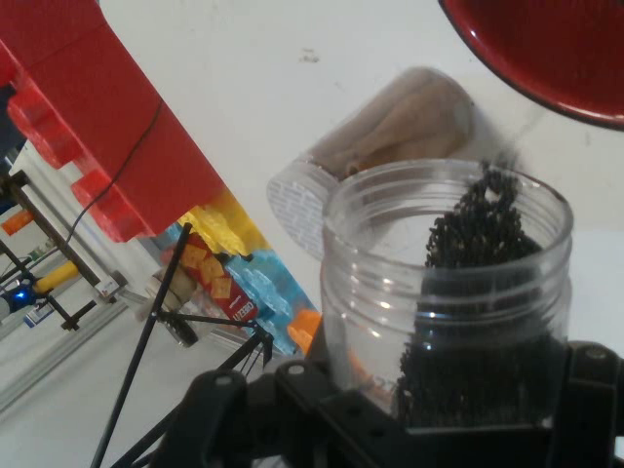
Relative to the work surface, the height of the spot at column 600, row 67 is 3.9cm.
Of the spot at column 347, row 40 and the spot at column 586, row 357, the spot at column 347, row 40 is lower.
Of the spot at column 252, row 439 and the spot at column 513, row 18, the spot at column 513, row 18 is lower.
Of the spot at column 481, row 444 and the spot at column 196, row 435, the spot at column 196, row 435 is higher.
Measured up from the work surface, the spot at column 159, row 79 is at 0.0cm.
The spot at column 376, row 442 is 22.1cm above the work surface.
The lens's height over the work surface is 24.6cm.
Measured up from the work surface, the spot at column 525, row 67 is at 5.4cm.
